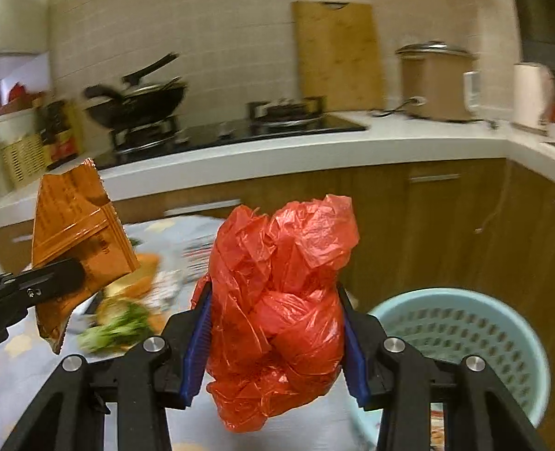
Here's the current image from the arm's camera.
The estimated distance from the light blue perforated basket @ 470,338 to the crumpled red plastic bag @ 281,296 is 41.4 cm.
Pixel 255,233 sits 10.5 cm from the camera.
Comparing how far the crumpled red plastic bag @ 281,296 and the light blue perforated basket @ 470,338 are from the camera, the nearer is the crumpled red plastic bag.
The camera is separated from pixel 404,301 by 35.6 cm.
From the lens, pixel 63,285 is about 11.5 cm away.
